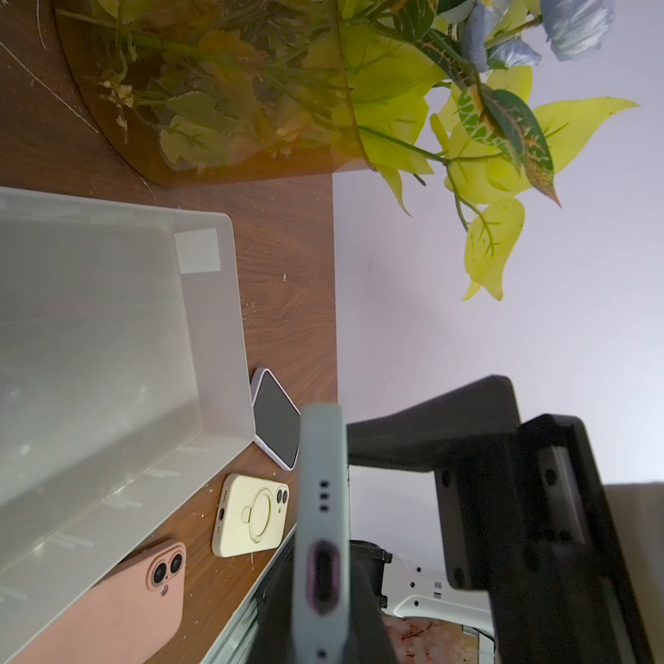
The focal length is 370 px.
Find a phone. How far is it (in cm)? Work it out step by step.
Pixel: (276, 411)
Edges: (273, 375), (279, 465)
Size in the image = sqrt((279 - 273)^2 + (465 - 375)^2) = 90 px
True size: about 11.1 cm
Depth = focal length * true size / size in the image = 370 * 11.1 / 90 = 45.6 cm
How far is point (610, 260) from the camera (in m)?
0.577
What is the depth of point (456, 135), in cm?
21.8
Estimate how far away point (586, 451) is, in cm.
13.2
